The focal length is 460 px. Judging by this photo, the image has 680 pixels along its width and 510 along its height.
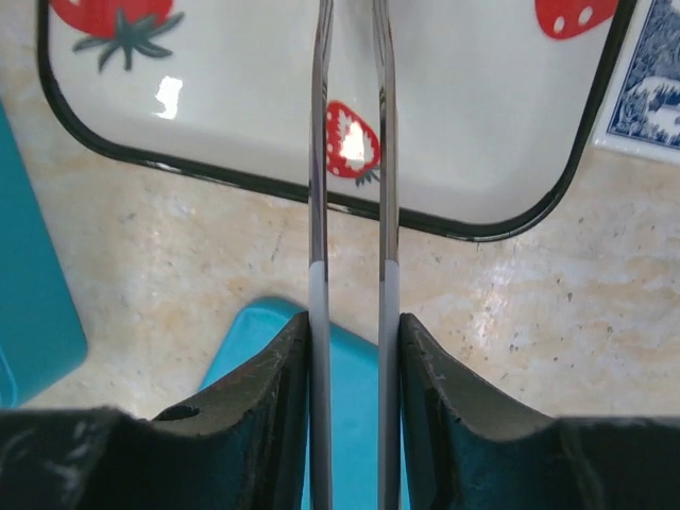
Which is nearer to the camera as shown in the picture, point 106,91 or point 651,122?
point 651,122

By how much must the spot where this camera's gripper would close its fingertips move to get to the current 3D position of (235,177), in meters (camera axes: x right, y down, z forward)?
(-0.058, -0.060, 0.086)

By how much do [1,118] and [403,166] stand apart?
219 mm

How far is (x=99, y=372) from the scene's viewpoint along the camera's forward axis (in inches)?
11.74

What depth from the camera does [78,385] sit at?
30.4 cm

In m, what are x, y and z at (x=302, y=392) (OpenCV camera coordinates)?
(-0.009, 0.032, 0.108)

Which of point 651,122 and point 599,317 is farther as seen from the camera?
point 599,317

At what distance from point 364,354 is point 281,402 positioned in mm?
178

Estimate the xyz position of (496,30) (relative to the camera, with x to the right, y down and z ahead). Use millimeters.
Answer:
(73, -105, 209)

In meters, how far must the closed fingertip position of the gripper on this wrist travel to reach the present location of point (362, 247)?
0.104

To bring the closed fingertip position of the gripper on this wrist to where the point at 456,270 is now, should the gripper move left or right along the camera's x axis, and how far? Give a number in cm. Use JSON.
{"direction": "right", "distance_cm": 5.7}

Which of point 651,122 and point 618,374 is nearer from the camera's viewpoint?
point 651,122

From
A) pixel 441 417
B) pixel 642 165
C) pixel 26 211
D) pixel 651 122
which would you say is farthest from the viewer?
pixel 26 211

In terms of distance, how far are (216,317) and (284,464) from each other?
0.198 meters

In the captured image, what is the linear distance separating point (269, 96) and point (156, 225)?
0.322 feet

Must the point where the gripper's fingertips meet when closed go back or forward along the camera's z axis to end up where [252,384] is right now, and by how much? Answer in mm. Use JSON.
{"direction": "back", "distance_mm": 60}

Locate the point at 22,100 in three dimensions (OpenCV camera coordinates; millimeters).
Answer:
(-172, -84, 260)

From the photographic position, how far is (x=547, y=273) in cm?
23.6

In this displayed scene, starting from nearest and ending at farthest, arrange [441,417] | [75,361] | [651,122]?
[441,417]
[651,122]
[75,361]

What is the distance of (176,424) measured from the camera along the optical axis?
2.56 inches

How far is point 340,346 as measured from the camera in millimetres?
258

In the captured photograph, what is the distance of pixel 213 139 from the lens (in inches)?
9.62

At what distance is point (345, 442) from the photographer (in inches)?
10.77

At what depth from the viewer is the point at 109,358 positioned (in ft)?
0.966

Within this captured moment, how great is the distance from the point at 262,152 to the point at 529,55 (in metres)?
0.138

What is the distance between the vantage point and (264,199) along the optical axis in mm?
251

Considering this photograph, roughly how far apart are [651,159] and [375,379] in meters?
0.183
